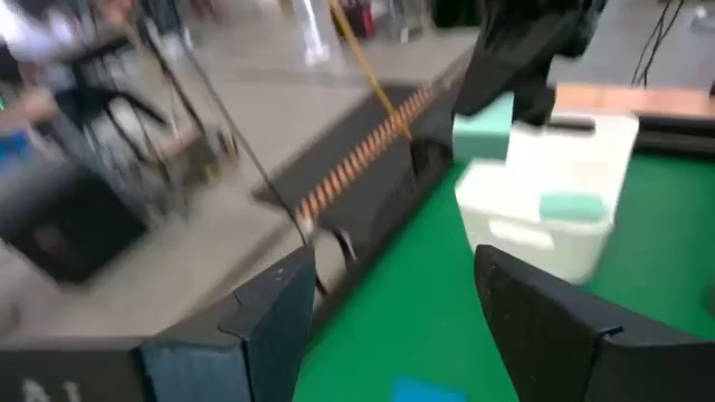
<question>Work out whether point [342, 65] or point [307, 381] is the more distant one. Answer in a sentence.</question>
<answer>I think point [342, 65].</answer>
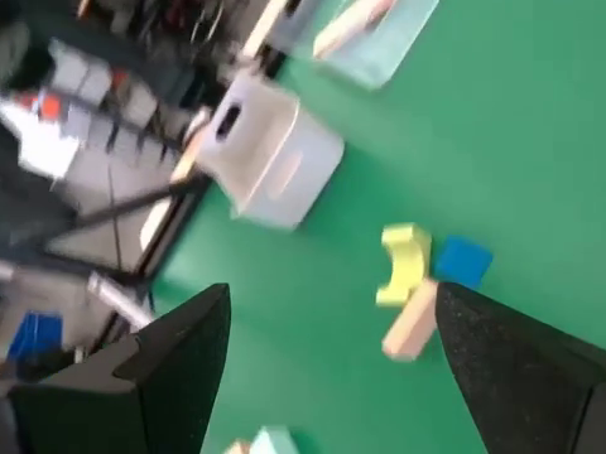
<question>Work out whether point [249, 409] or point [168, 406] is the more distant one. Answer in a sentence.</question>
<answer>I think point [249, 409].</answer>
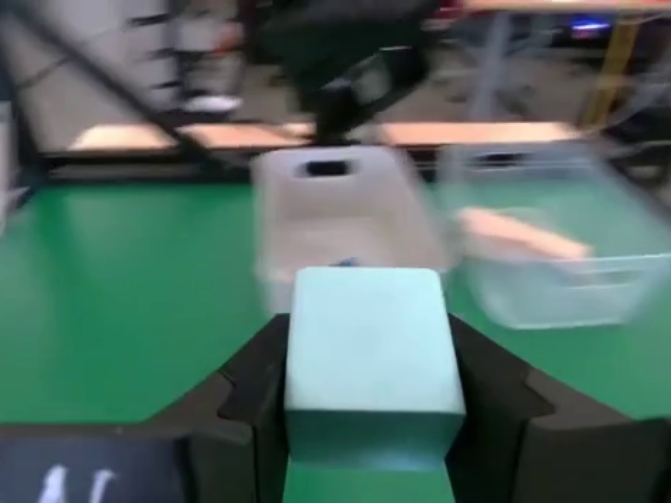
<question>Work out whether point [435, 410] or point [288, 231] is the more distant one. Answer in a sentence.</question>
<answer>I think point [288, 231].</answer>
